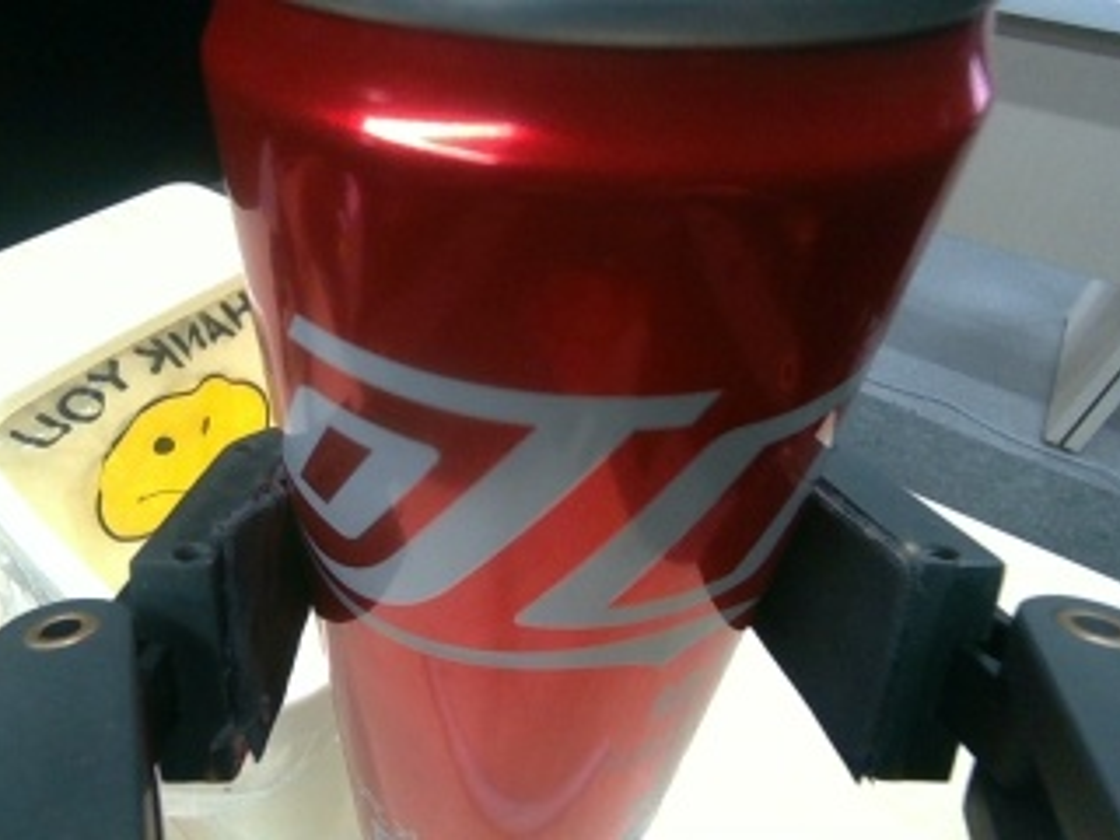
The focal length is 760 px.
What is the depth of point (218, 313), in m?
0.30
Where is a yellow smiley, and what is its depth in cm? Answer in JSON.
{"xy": [190, 425], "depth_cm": 30.9}
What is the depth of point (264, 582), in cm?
7.9
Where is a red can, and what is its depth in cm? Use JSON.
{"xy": [586, 208], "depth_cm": 4.7}
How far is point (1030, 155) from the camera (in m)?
1.24
